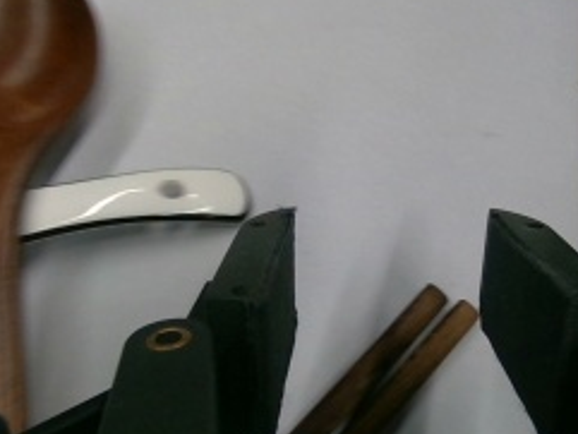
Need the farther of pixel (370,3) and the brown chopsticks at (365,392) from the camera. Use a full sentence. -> Of pixel (370,3) and the brown chopsticks at (365,392), the one sitting further away is pixel (370,3).
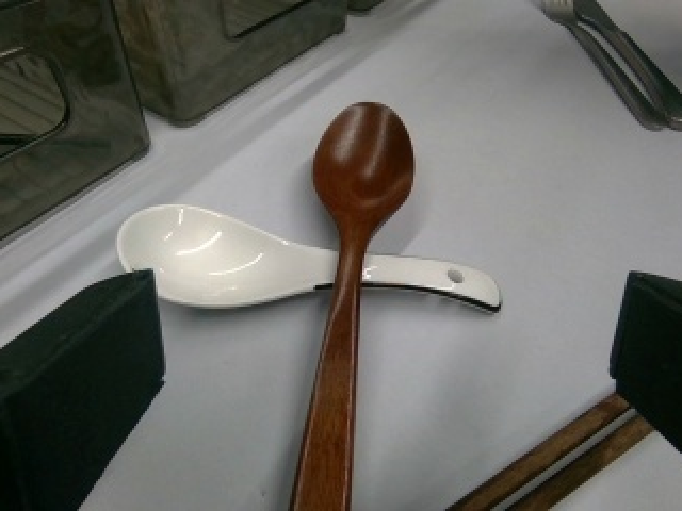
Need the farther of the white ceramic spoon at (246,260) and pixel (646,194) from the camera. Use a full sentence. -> Of the white ceramic spoon at (246,260) and pixel (646,194), the one sitting further away is pixel (646,194).
